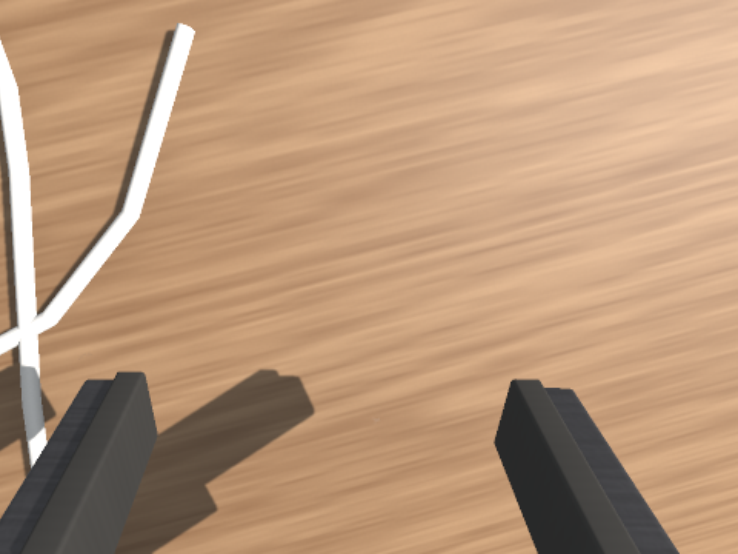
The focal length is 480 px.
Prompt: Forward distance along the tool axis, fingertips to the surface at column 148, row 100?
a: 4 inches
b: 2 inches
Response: b: 2 inches

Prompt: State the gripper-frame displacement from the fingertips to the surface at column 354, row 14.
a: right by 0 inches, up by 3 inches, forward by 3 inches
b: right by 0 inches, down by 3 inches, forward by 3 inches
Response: a: right by 0 inches, up by 3 inches, forward by 3 inches

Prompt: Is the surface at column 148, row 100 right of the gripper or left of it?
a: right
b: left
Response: b: left

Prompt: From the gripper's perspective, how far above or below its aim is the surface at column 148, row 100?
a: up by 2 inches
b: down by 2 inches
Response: a: up by 2 inches

